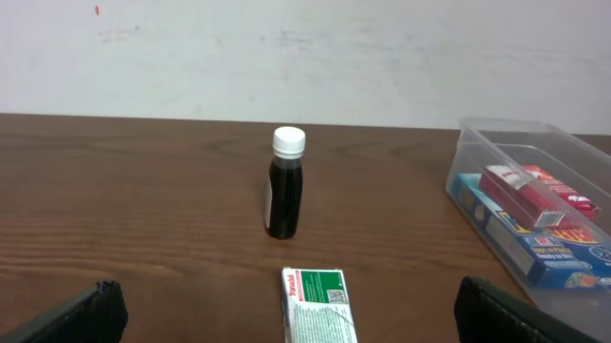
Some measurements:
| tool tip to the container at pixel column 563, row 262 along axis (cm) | 17.3 |
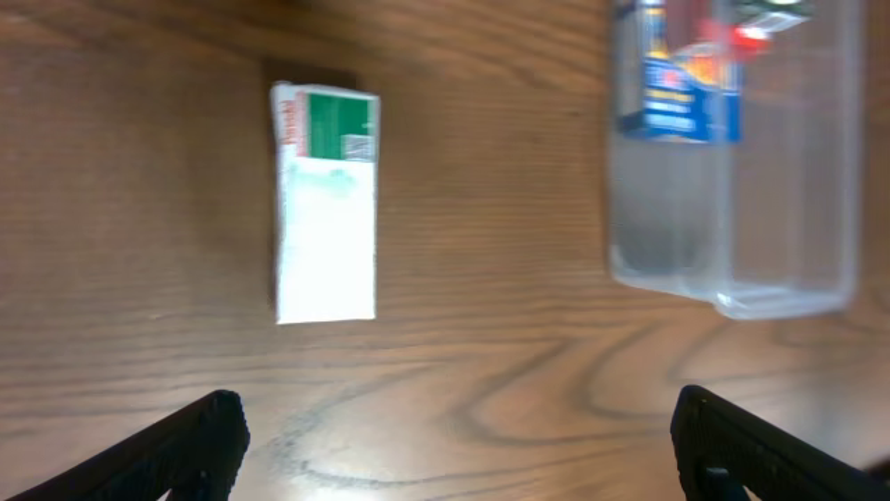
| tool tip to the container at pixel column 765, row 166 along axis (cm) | 33.5 |
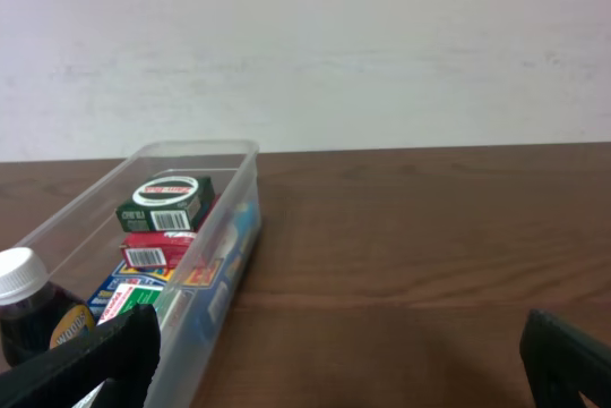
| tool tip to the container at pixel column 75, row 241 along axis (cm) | 19.0 |
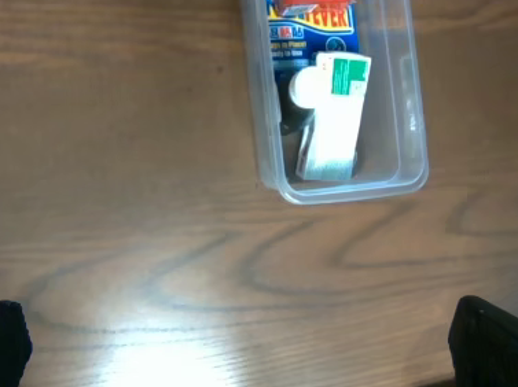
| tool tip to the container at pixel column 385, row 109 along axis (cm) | 32.6 |
